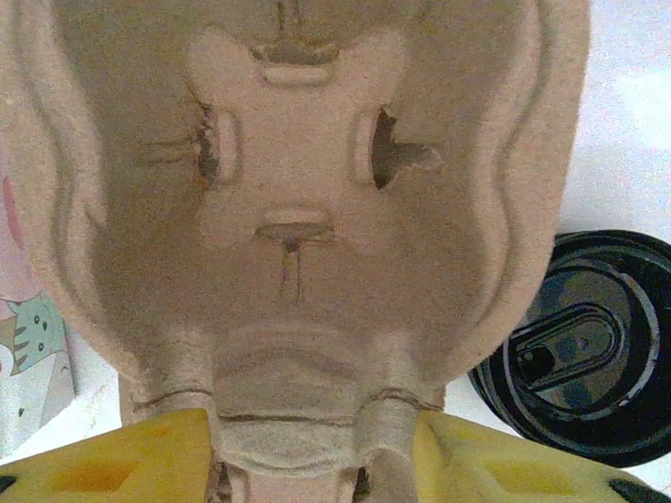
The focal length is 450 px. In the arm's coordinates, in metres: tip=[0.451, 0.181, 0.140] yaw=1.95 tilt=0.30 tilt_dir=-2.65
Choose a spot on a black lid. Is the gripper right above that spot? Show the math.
Black lid: at (578, 378)
Going straight down, the gripper lands at: (312, 429)
Gap right in the image ~ 0.108 m
Gap up in the image ~ -0.025 m, after correcting for the viewing angle (in raw pixels, the point is above the landing spot)
Image right, in the arm's axes = (cos(yaw), sin(yaw)) = (cos(1.95), sin(1.95)) = (-0.370, 0.929)
Image up, in the arm's axes = (-sin(yaw), cos(yaw)) = (-0.929, -0.370)
Move = gap right * image right + gap up * image up = 0.108 * (-0.370, 0.929) + (-0.025) * (-0.929, -0.370) = (-0.017, 0.110) m
Goal = tip + move = (0.451, 0.181) + (-0.017, 0.110) = (0.434, 0.291) m
Length of the move = sqrt((-0.017)**2 + 0.110**2) = 0.111 m
Lined up (within 0.02 m)? 0.111 >= 0.02, so no
